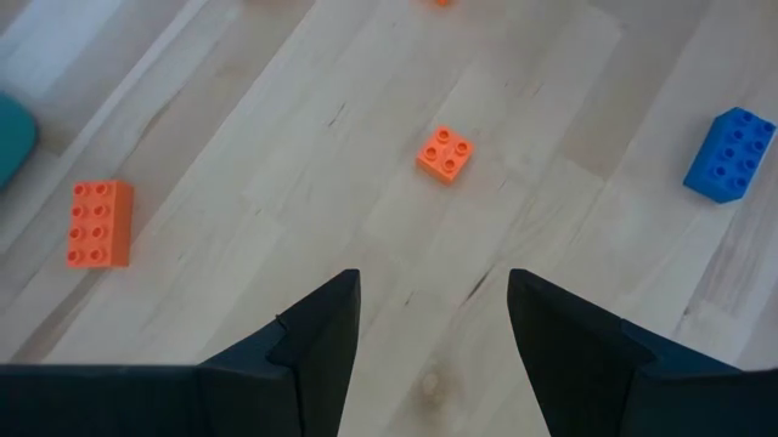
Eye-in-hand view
In this photo, which edge of the small blue block at <733, 149> faces toward the orange block at <101, 210>: right or left?
Options: left | right
=> left
Taking max over x of the image's centre point and the orange block at <101, 210>, which would be picked, the centre or the object?
Options: the centre | the object
=> the centre
